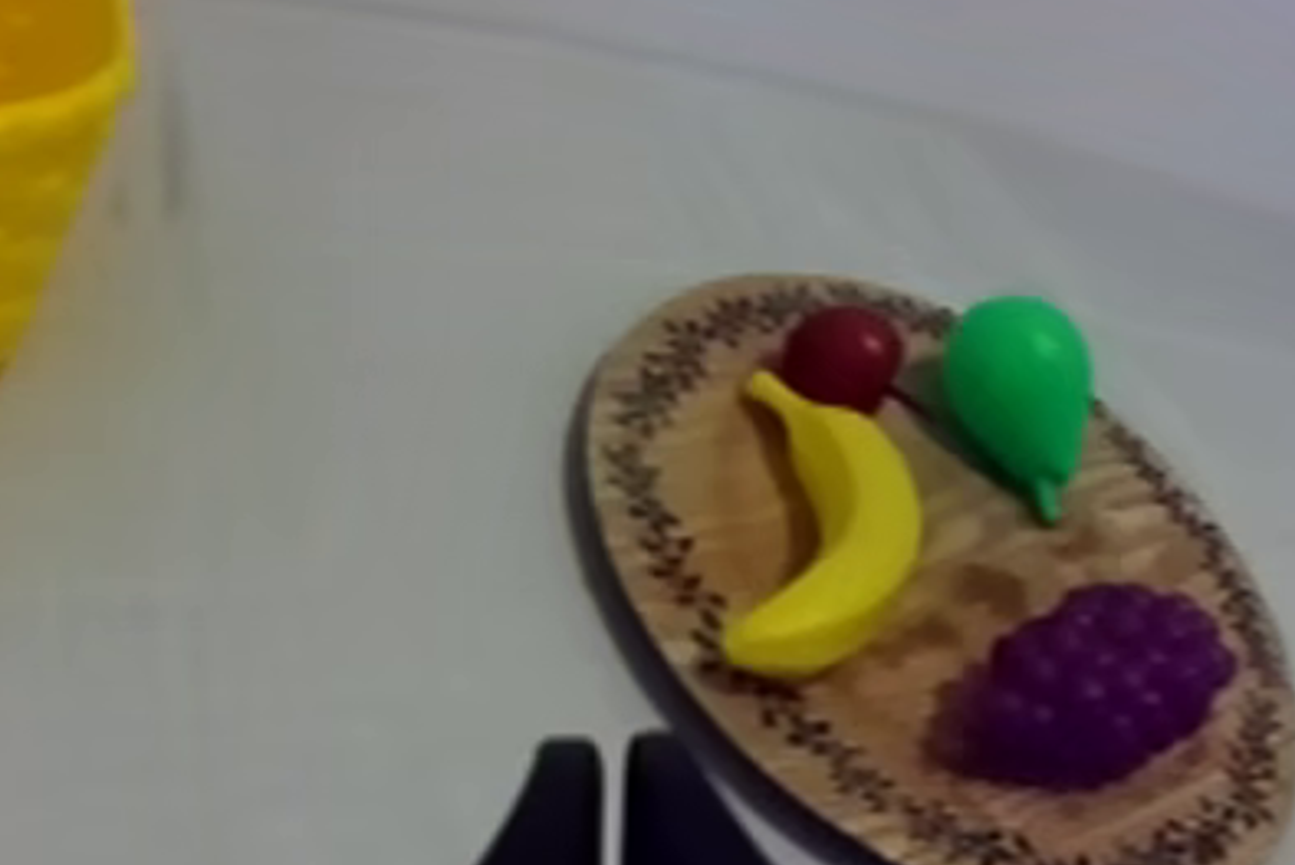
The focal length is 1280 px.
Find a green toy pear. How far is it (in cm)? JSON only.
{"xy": [1013, 360], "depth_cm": 51.5}
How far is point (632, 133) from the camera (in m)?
0.667
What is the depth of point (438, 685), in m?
0.382
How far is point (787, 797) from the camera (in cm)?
38.6
